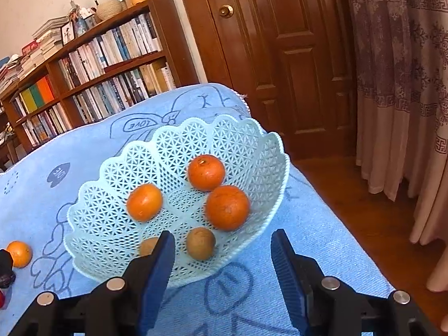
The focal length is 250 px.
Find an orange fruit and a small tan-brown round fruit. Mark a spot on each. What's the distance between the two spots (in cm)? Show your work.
Orange fruit: pixel (228, 204), depth: about 19.7 cm
Small tan-brown round fruit: pixel (201, 242), depth: about 18.7 cm
Difference across the image: about 3.6 cm
Depth difference = 19.7 - 18.7 = 1.0 cm
Straight-line distance = sqrt(difference across the image^2 + depth difference^2) = sqrt(3.6^2 + 1.0^2) = 3.7 cm
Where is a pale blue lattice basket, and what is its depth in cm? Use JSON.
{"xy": [105, 238], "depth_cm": 21.7}
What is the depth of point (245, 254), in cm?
19.0
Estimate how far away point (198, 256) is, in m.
0.186
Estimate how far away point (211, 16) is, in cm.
108.6
